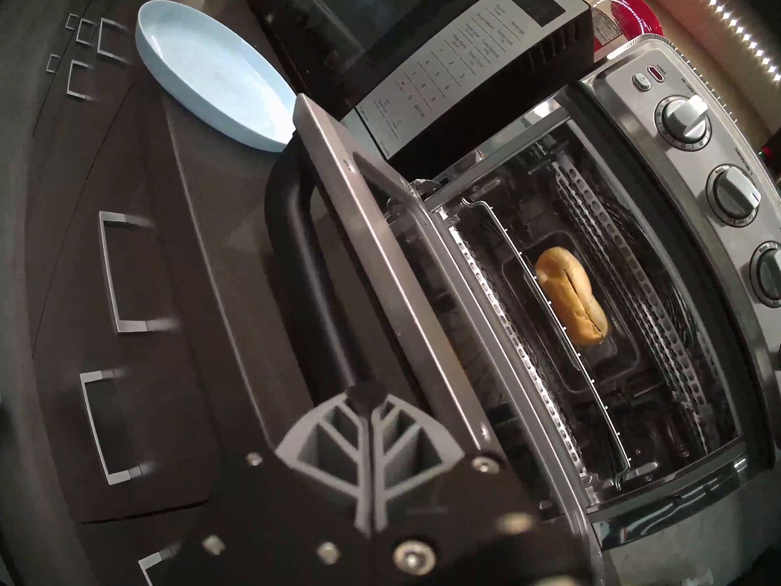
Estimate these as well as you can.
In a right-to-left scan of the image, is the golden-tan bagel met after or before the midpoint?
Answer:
before
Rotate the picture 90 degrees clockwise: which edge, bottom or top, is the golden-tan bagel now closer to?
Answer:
bottom
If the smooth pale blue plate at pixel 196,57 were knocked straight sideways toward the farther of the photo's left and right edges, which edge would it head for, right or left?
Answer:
right
